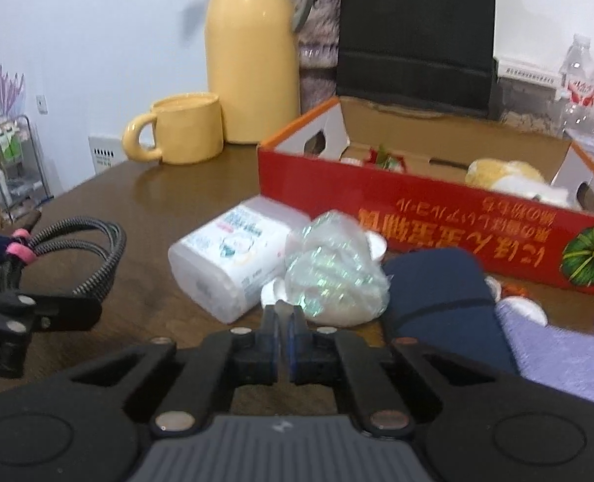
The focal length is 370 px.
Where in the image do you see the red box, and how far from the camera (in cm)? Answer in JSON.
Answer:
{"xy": [448, 216], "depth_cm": 25.3}

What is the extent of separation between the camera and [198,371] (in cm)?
7.2

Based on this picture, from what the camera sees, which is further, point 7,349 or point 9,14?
point 9,14

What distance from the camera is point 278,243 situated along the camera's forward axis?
8.93 inches

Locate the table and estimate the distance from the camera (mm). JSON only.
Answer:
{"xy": [168, 191], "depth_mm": 389}

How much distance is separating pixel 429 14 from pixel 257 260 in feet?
1.554

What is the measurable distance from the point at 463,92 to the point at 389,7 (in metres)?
0.174

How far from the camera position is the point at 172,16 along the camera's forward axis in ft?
2.479

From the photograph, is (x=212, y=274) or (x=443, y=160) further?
(x=443, y=160)

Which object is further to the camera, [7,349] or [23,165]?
[23,165]

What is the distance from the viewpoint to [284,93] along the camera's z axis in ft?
1.608

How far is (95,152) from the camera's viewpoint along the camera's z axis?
1158 mm

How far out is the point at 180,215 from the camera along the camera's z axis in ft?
1.131

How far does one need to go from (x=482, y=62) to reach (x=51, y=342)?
60.0cm

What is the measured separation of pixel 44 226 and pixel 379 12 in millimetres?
551

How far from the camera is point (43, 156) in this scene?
1.385 m

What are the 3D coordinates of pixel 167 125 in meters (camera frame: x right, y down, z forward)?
(-0.162, -0.145, 0.425)

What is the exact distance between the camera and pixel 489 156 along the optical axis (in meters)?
0.417

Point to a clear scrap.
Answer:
(336, 273)

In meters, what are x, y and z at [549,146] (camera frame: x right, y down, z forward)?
(0.322, -0.116, 0.373)
